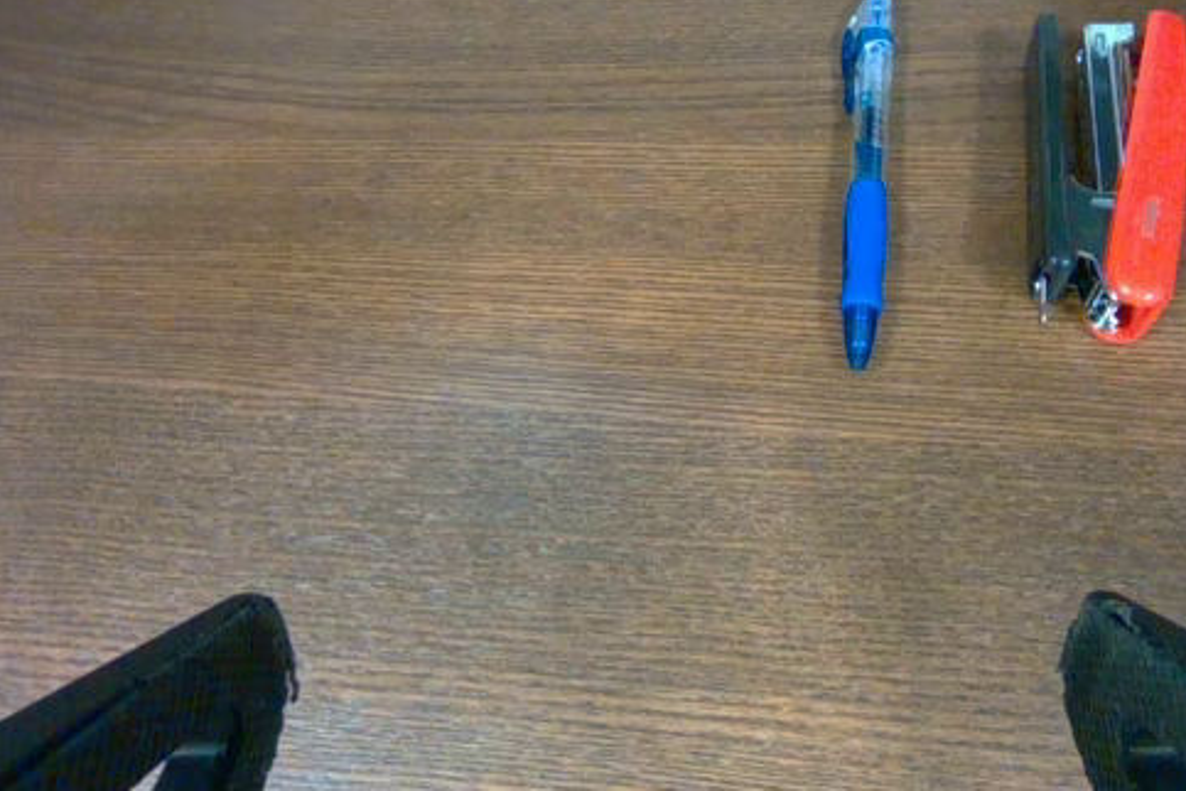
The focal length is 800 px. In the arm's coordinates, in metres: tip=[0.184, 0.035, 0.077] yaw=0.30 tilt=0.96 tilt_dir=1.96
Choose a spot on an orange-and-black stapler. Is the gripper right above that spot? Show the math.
Orange-and-black stapler: at (1108, 190)
Spot straight below the gripper: (733, 702)
Gap right in the picture ≈ 0.099 m
Gap up in the picture ≈ 0.118 m
Picture right, in the arm's axes = (cos(yaw), sin(yaw)) = (cos(0.30), sin(0.30)) = (0.955, 0.296)
Picture up, in the arm's axes = (-sin(yaw), cos(yaw)) = (-0.296, 0.955)
Move = gap right × picture right + gap up × picture up = 0.099 × (0.955, 0.296) + 0.118 × (-0.296, 0.955) = (0.060, 0.142) m
Goal = tip + move = (0.184, 0.035) + (0.060, 0.142) = (0.244, 0.177) m
Distance to move = √(0.060² + 0.142²) = 0.154 m
Lined up (within 0.02 m)? 0.154 ≥ 0.02, so no
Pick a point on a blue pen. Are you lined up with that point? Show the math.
Blue pen: at (868, 40)
Spot straight below the gripper: (733, 702)
Gap right in the picture ≈ 0.046 m
Gap up in the picture ≈ 0.191 m
Picture right, in the arm's axes = (cos(yaw), sin(yaw)) = (cos(0.30), sin(0.30)) = (0.955, 0.296)
Picture up, in the arm's axes = (-sin(yaw), cos(yaw)) = (-0.296, 0.955)
Move = gap right × picture right + gap up × picture up = 0.046 × (0.955, 0.296) + 0.191 × (-0.296, 0.955) = (-0.013, 0.196) m
Goal = tip + move = (0.184, 0.035) + (-0.013, 0.196) = (0.171, 0.231) m
Distance to move = √((-0.013)² + 0.196²) = 0.196 m
Lined up (within 0.02 m)? 0.196 ≥ 0.02, so no
